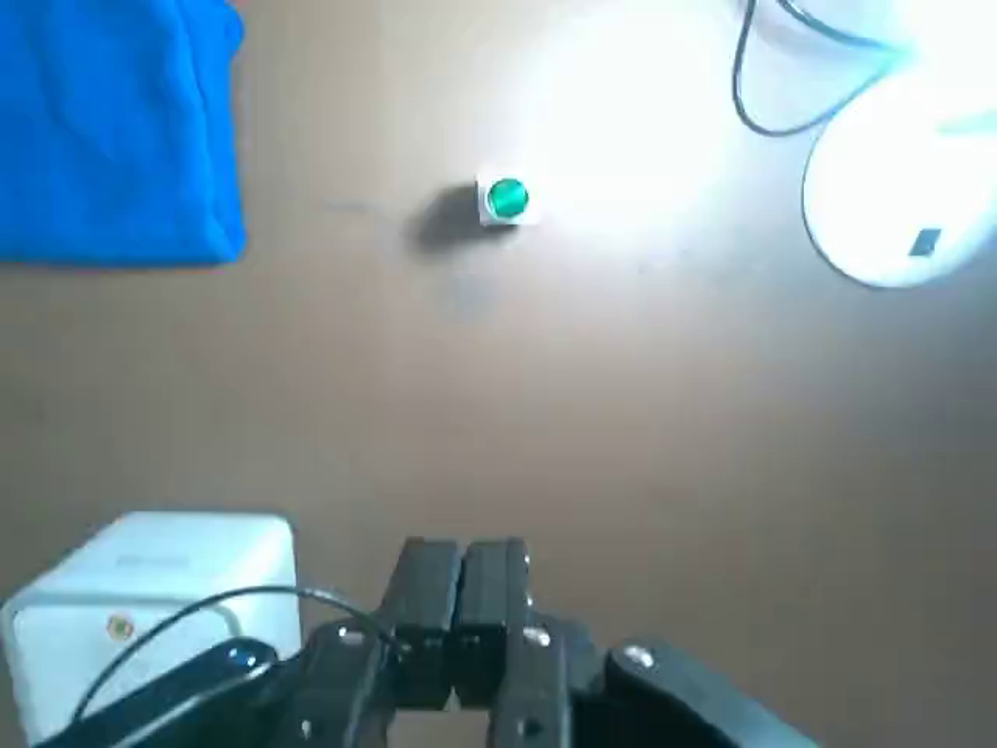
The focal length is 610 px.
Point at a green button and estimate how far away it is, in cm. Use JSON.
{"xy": [507, 195], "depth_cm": 33.4}
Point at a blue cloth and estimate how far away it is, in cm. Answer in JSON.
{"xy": [116, 105], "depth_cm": 36.7}
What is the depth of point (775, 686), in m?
0.53
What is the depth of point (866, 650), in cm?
51.8
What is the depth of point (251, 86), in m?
0.39
